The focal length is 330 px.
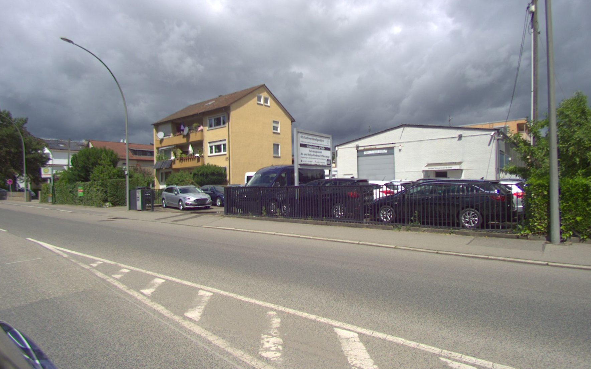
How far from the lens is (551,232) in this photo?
8.07 m

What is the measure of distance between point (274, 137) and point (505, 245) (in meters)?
32.4

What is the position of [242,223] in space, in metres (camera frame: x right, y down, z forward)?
(-2.15, 1.53, 13.53)

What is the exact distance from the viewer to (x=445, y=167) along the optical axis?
90.6 feet

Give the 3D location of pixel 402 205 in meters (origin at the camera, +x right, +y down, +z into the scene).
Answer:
(3.34, 0.63, 10.40)

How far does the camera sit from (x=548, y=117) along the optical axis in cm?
920

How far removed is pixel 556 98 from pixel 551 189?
2086 millimetres

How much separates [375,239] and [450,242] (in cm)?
187

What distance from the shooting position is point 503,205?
8.86 meters

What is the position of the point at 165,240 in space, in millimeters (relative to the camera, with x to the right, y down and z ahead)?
(-3723, 1548, 9533)

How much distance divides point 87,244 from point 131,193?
44.4 ft

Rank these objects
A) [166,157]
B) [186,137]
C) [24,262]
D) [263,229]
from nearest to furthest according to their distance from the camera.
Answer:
1. [24,262]
2. [263,229]
3. [186,137]
4. [166,157]

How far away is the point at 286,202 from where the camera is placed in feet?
44.1

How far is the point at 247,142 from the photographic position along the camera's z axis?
35.3m

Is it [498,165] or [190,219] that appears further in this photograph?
[498,165]

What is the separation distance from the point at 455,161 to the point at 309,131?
19.2 m

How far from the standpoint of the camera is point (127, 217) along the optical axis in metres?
18.0

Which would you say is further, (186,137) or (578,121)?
(186,137)

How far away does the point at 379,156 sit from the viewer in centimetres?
3308

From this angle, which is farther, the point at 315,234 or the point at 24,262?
the point at 315,234

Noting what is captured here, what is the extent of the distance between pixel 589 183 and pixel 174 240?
10.5 meters

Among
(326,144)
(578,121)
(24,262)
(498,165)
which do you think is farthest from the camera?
(498,165)

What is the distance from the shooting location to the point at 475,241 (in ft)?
27.6
